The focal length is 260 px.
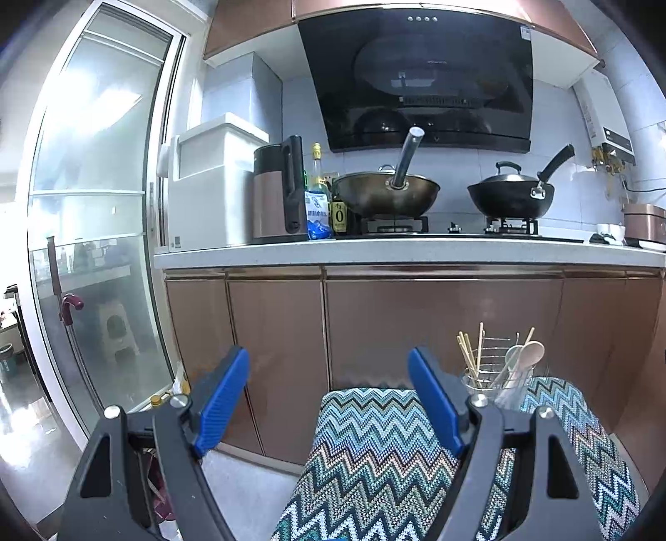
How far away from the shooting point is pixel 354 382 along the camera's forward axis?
0.58m

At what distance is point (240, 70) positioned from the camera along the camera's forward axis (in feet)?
2.42

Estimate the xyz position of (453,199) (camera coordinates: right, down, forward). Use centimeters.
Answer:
(52.0, -34.0, 94.6)

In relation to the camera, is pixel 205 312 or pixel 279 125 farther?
pixel 279 125

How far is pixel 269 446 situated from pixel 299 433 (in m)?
0.17

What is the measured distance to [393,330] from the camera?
0.53 meters

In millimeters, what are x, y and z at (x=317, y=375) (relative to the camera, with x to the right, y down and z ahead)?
(-31, 235, 602)

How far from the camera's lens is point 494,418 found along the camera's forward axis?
6.0 cm

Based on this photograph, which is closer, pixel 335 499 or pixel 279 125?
pixel 335 499

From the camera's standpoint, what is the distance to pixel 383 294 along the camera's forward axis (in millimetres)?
520

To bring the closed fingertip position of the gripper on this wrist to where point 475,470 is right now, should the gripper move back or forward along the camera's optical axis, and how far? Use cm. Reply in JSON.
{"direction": "back", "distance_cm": 8.7}

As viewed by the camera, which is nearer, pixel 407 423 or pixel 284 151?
pixel 407 423

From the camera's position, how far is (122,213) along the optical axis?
2.250ft

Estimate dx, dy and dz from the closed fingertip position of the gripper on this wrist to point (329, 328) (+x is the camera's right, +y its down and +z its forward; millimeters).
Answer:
(-2, 75, 437)

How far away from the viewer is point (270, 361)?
24.80 inches

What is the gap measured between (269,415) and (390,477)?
477 mm

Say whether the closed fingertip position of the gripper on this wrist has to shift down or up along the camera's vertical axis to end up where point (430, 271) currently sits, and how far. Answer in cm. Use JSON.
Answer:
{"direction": "up", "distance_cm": 5.3}

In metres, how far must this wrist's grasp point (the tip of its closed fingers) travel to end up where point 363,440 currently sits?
0.37

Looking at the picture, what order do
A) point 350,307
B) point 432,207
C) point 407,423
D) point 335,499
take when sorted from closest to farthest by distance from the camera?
point 335,499 → point 407,423 → point 350,307 → point 432,207

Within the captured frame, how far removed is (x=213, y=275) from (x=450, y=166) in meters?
0.98

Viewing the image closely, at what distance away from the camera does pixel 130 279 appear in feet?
2.48

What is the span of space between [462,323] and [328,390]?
35.8cm

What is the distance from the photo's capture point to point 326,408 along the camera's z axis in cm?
48.9

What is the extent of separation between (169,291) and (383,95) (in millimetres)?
1009

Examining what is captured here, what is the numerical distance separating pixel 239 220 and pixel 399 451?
2.073ft

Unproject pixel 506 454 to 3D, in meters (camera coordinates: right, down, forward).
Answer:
(0.301, 0.297, 0.278)

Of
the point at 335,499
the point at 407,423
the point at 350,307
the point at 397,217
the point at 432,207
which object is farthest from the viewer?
the point at 432,207
